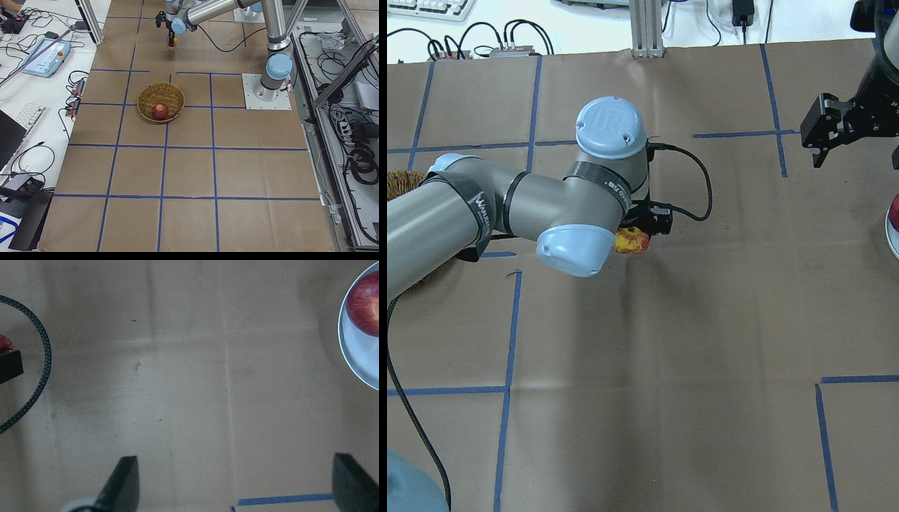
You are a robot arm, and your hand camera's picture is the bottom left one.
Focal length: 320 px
the plate near [355, 354] side relative to gripper (left/right): Right.
remaining stroke from the fingertips to the plate near [355, 354]: 26.1 centimeters.
gripper-frame up/down to the plate near [355, 354]: 2.1 centimeters up.
